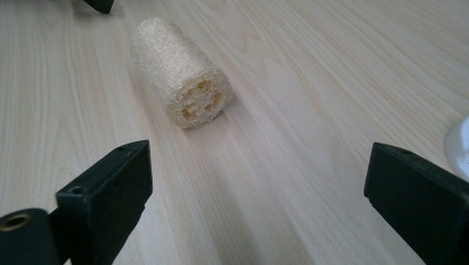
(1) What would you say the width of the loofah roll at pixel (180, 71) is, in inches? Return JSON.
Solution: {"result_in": 1.6}
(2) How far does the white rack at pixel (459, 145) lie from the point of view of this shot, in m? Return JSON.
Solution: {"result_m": 0.155}
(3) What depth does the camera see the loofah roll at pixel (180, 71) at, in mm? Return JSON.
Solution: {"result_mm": 148}
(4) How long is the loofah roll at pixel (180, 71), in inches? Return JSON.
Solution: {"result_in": 3.4}
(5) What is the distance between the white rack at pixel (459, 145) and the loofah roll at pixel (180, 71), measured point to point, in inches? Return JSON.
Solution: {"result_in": 7.3}
